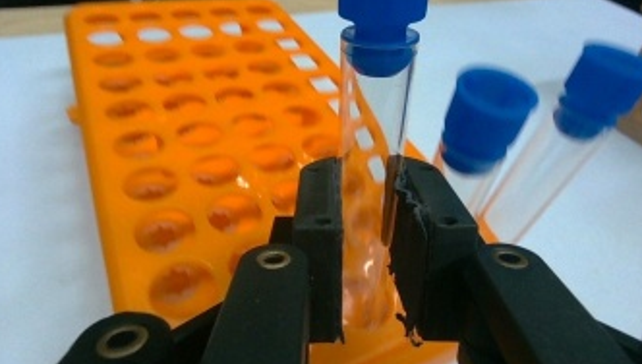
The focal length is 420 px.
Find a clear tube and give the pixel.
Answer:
(378,142)

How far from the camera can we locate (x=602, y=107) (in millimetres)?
94

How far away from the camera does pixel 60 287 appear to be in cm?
16.6

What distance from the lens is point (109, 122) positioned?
0.17m

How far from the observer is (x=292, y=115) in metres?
0.19

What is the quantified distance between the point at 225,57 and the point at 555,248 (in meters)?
0.20

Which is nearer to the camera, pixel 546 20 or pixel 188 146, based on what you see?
pixel 188 146

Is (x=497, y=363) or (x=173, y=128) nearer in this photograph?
(x=497, y=363)

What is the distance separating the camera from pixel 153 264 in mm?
124

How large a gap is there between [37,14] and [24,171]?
23.0 centimetres

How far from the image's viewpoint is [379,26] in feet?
0.20

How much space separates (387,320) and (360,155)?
4.9 centimetres

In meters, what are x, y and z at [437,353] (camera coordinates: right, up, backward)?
(0.031, -0.046, -0.111)

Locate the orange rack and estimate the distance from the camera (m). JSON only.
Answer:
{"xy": [207, 142], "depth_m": 0.169}

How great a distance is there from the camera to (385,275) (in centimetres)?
9.2

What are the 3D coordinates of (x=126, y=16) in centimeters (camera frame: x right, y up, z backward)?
(-10.9, 9.3, -23.6)

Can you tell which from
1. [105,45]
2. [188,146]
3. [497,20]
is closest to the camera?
[188,146]

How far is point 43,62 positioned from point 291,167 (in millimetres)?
215

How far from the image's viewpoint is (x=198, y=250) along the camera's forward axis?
130 mm
